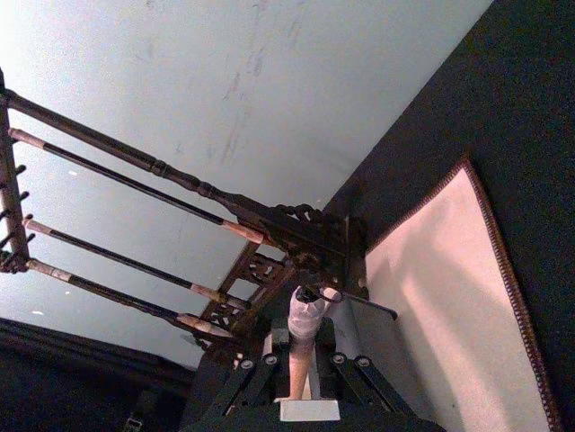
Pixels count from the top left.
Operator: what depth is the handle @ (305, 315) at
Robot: ~145 mm
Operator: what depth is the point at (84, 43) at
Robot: ~393 mm
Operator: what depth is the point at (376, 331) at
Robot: ~231 mm
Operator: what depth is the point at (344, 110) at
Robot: ~410 mm
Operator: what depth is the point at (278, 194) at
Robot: ~522 mm
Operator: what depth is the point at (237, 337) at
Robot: ~488 mm
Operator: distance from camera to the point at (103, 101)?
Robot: ~444 mm
